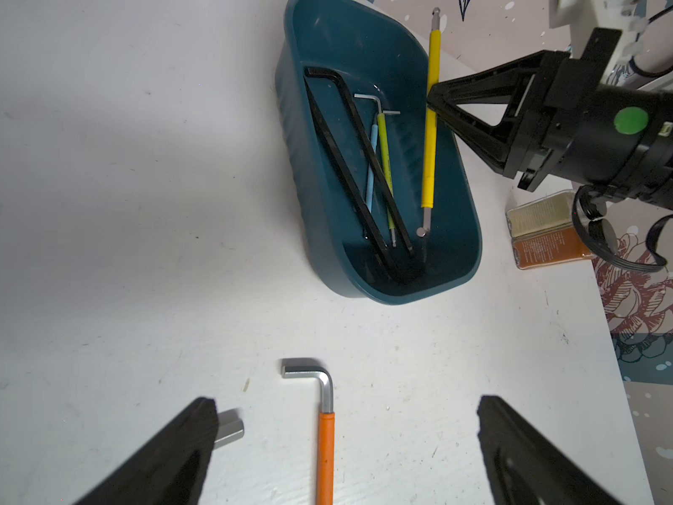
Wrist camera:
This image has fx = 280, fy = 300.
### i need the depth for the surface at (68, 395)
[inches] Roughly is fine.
About 6 inches

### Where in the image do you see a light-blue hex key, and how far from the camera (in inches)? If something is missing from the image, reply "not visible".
(374, 140), 12 inches

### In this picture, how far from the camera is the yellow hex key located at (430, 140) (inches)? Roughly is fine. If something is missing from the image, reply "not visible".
About 9 inches

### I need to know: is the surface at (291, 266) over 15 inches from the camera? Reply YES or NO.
NO

